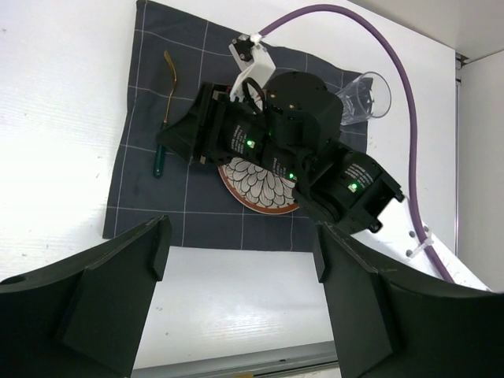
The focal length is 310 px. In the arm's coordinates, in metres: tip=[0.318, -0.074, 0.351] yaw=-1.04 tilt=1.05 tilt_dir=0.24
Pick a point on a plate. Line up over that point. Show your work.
Plate: pixel (261, 190)
Going straight down, the gripper lands at: (145, 223)
Gap right in the image: about 0.185 m
Gap up in the image: about 0.056 m
Image right, in the arm's axes = (cos(yaw), sin(yaw)) = (cos(-1.04), sin(-1.04)) = (0.506, -0.862)
Image up, in the arm's axes = (-sin(yaw), cos(yaw)) = (0.862, 0.506)
Move = gap right * image right + gap up * image up = 0.185 * (0.506, -0.862) + 0.056 * (0.862, 0.506) = (0.142, -0.131) m
New position = tip + move = (0.318, -0.074) + (0.142, -0.131) = (0.460, -0.205) m
Distance to move = sqrt(0.142^2 + (-0.131)^2) = 0.193 m
Lined up before moving (within 0.02 m)? 0.193 >= 0.02, so no
